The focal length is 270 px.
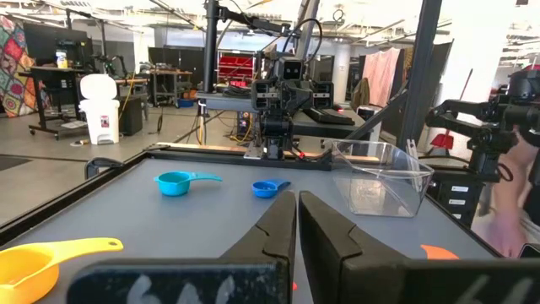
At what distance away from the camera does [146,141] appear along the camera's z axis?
394.2cm

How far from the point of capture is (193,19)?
16.574 ft

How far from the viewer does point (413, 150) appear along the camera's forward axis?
0.74 m

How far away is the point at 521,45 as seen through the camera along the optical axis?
3854mm

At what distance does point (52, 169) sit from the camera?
9.029 feet

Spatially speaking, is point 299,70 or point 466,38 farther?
point 466,38

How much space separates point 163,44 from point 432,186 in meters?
5.59

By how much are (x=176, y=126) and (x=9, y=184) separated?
8.671 ft

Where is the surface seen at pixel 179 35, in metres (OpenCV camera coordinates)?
(-1.786, -2.294, 5.218)

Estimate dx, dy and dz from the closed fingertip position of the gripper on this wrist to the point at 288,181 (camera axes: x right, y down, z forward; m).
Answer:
(0.031, 0.047, 0.573)

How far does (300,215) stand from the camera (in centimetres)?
9.3

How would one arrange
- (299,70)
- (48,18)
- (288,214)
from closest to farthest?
(288,214) → (299,70) → (48,18)

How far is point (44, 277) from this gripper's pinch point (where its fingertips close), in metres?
0.33

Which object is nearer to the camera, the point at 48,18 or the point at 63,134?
the point at 63,134

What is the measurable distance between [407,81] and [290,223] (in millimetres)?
773

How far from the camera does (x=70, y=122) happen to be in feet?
13.76

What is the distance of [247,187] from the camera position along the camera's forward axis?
62.8 cm

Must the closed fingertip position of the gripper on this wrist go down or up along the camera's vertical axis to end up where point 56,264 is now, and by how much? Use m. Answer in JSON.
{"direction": "down", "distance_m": 0.103}

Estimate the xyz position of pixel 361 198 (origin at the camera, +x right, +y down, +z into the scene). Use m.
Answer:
(0.171, 0.085, 0.524)

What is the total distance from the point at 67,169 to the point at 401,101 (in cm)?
320.8

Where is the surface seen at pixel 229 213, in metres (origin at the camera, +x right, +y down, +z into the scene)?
(-0.079, 0.109, 0.511)

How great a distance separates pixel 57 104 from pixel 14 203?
9.257 ft

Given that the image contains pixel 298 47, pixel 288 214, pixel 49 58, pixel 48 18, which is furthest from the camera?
pixel 48 18

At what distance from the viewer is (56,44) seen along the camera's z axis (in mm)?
3818

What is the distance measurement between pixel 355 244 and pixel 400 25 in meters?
5.29

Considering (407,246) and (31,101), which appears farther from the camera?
(31,101)

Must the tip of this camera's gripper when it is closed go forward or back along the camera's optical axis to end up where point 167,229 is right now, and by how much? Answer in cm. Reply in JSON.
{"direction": "forward", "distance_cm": 33.8}
